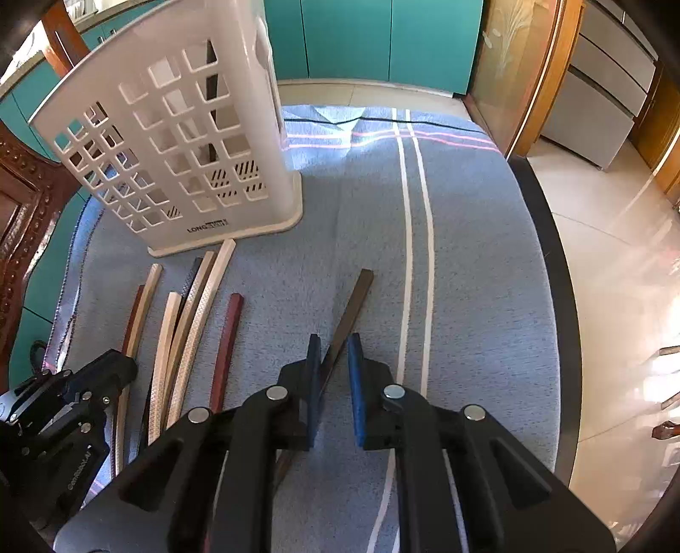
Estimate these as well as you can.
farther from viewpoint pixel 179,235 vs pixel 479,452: pixel 179,235
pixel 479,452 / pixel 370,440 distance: 33 mm
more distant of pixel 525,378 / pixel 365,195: pixel 365,195
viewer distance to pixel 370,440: 67 mm
